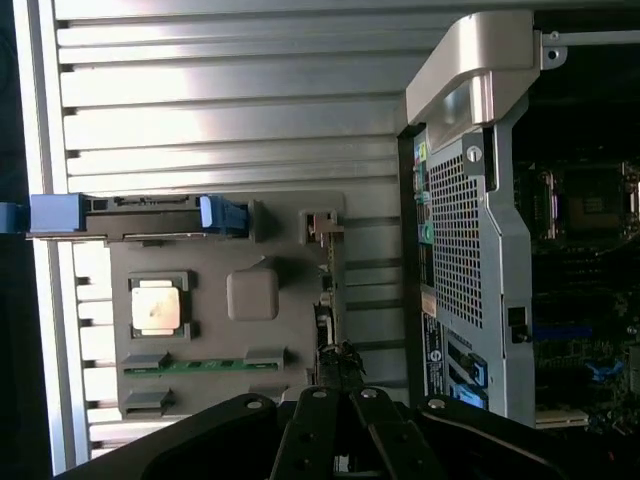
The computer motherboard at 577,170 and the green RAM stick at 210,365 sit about 38.3 centimeters from each other.
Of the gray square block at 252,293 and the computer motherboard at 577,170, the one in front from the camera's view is the gray square block.
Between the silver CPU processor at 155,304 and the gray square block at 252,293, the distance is 16.5 centimeters.
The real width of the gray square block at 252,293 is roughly 3.0 centimeters.
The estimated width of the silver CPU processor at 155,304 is 4.2 centimeters.
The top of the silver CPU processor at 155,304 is 2.2 centimeters above the table.
